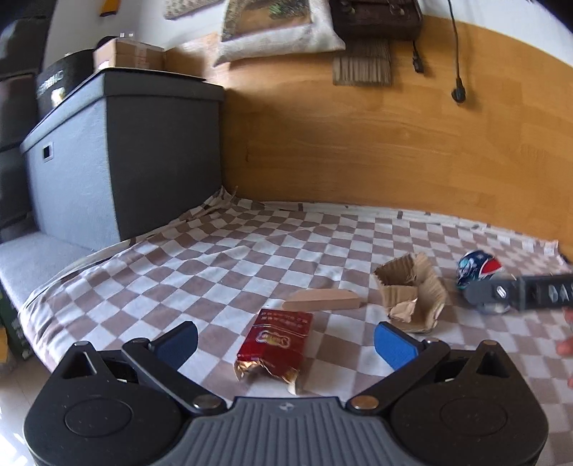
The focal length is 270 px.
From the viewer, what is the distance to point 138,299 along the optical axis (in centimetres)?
31.3

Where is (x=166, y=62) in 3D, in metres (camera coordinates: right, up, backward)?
(-0.388, 0.648, -0.623)

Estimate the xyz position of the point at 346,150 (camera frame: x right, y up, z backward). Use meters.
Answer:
(0.141, 0.259, -0.572)

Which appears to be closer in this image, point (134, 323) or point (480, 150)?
point (134, 323)

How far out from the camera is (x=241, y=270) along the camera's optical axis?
1.298 feet

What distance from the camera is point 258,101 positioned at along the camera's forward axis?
0.591 meters

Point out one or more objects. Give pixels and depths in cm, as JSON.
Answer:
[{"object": "red wrapper", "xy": [278, 342], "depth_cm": 21.9}]

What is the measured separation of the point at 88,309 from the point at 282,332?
26.2 cm

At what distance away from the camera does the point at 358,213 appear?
607 mm

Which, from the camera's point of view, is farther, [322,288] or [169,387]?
[322,288]

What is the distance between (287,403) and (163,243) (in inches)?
18.49

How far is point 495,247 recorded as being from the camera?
18.12 inches

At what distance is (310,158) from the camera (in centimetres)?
61.2

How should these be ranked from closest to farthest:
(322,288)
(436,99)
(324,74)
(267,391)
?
(267,391) → (322,288) → (436,99) → (324,74)

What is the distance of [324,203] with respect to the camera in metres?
0.641

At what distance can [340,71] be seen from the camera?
0.468 metres

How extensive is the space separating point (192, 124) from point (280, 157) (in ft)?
0.769

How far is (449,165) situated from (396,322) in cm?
43.5
